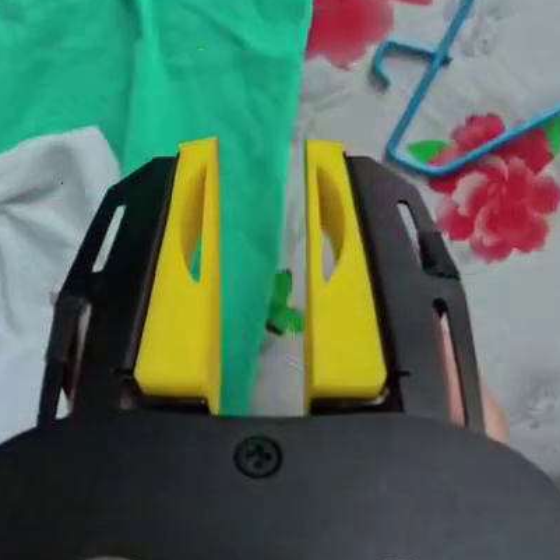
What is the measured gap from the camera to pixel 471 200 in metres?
0.198

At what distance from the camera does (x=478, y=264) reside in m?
0.207

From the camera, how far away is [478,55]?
17.6cm

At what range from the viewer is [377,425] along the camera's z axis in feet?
0.190

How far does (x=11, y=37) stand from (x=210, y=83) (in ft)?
0.561

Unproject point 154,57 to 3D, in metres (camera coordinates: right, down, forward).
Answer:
(-0.072, -0.123, 0.190)

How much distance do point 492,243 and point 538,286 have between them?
41 mm

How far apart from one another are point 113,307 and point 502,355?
0.725 ft

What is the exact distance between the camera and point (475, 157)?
7.41 inches

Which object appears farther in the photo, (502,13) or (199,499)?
(502,13)

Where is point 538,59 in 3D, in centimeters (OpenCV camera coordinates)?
(15.1, -11.0, 17.2)

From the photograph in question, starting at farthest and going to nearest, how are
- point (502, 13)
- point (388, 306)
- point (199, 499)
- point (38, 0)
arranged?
point (38, 0), point (502, 13), point (388, 306), point (199, 499)

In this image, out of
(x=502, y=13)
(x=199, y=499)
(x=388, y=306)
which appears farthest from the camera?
(x=502, y=13)

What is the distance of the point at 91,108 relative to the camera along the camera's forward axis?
0.680 feet

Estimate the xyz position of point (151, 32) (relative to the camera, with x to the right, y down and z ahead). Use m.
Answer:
(-0.074, -0.138, 0.185)

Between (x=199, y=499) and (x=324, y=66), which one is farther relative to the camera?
(x=324, y=66)

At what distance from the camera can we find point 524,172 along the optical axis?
0.190 meters

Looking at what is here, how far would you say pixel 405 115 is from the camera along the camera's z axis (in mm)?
189

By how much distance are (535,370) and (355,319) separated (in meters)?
0.208

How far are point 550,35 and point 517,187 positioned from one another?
9.2 centimetres

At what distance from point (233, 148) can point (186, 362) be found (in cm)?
15.6

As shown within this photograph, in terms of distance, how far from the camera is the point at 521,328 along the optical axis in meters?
0.213

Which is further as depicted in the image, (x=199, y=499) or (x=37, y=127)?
(x=37, y=127)
